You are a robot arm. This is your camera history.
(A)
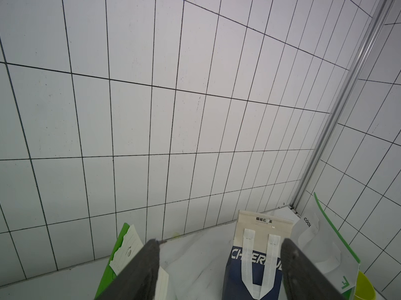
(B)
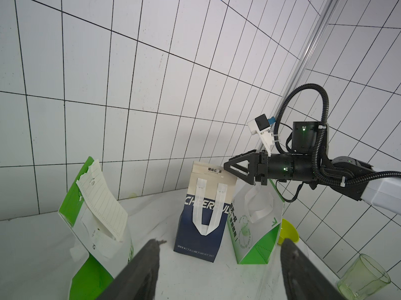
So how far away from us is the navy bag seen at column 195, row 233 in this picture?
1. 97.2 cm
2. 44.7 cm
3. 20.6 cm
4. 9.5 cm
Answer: 2.
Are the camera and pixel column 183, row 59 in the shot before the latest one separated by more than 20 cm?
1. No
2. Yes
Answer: 2.
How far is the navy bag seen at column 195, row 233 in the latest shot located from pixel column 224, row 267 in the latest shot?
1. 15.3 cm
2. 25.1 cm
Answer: 1.
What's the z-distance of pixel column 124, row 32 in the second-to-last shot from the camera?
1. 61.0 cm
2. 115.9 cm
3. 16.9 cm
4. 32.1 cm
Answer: 4.
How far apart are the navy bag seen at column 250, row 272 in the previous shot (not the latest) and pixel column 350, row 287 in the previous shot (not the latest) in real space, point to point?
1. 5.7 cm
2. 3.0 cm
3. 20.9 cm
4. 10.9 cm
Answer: 3.
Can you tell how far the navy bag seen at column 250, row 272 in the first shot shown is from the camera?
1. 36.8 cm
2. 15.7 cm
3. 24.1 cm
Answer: 1.
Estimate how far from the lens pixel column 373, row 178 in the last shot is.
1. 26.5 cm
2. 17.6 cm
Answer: 1.
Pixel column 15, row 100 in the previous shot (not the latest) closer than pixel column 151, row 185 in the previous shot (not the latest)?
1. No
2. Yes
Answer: 2.
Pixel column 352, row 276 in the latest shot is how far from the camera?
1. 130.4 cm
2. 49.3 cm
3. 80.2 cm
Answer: 2.
